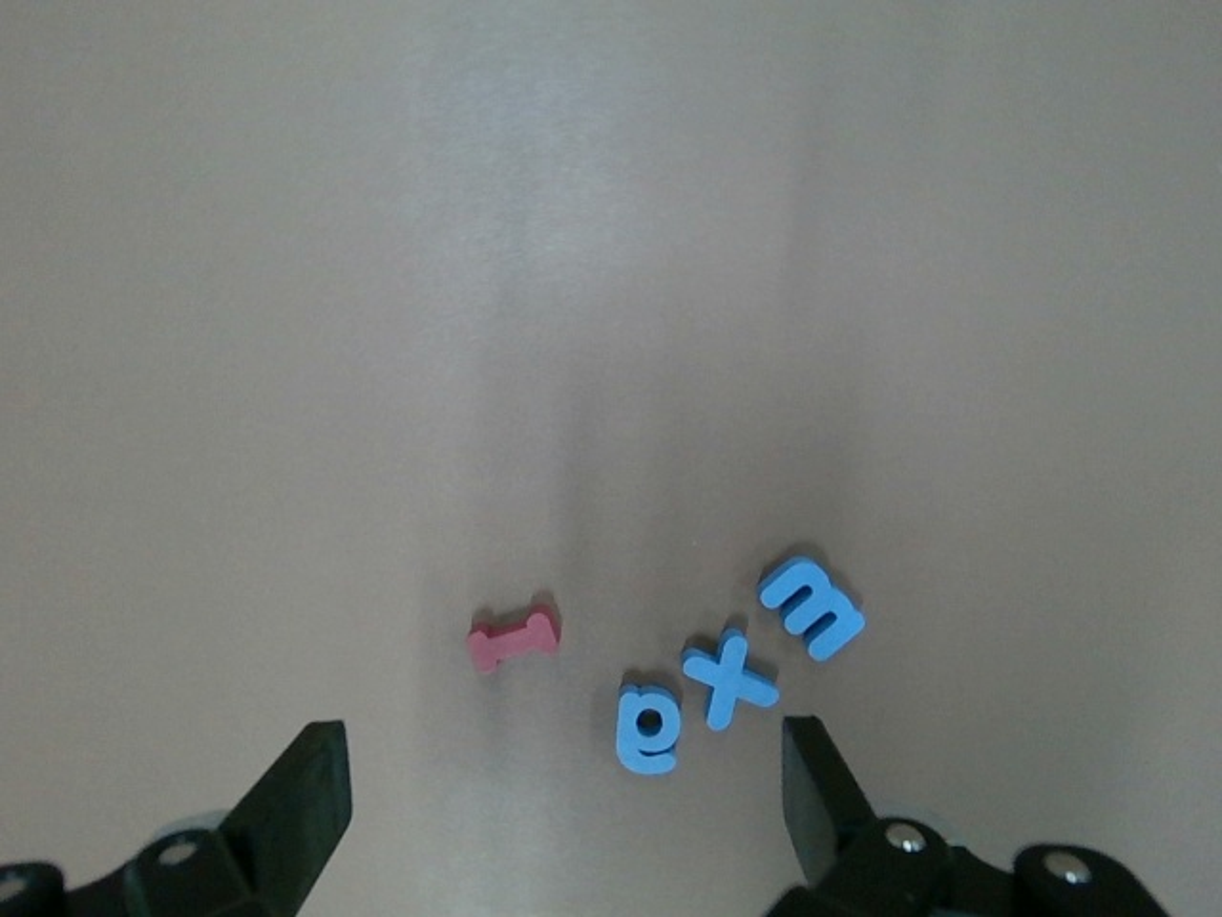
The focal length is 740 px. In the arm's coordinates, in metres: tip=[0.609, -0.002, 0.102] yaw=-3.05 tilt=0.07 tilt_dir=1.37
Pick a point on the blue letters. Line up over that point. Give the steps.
Blue letters: at (736, 671)
Where the gripper would land: (588, 568)
Error right in the picture ≈ 0.054 m
Error up in the picture ≈ -0.039 m
Picture right, in the arm's axes = (cos(yaw), sin(yaw)) = (cos(-3.05), sin(-3.05)) = (-0.996, -0.091)
Picture up, in the arm's axes = (-sin(yaw), cos(yaw)) = (0.091, -0.996)
Move = error right × picture right + error up × picture up = 0.054 × (-0.996, -0.091) + (-0.039) × (0.091, -0.996) = (-0.057, 0.034) m
Goal = tip + move = (0.609, -0.002) + (-0.057, 0.034) = (0.552, 0.032) m
Distance to move = √((-0.057)² + 0.034²) = 0.066 m
Lined up to begin with (within 0.02 m)? 0.066 ≥ 0.02, so no
